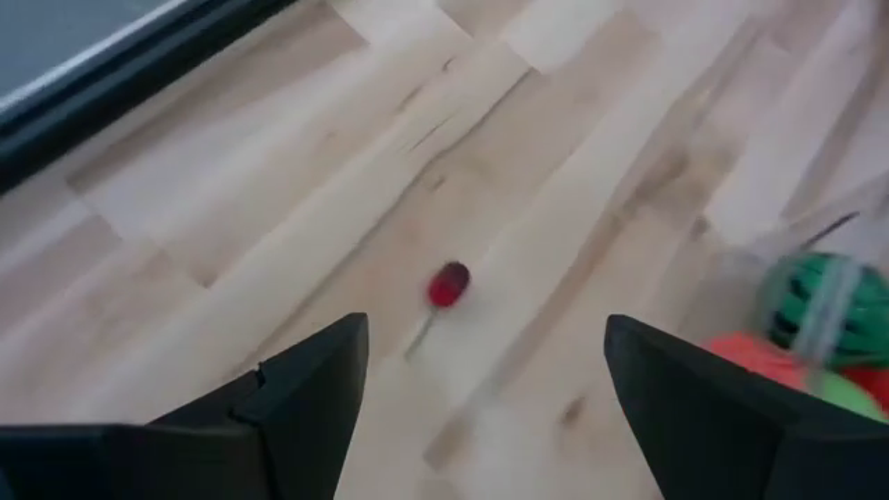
left/right shift for the red cherry at x=447, y=284 (m): left 0.01
the tupperware at x=820, y=320 offset left or right of the fingertips (m): right 0.18
approach-axis distance from the jaw tips to the tupperware at x=820, y=320 (m): 0.11
end effector to the red cherry at x=447, y=284 axial (m): 0.11
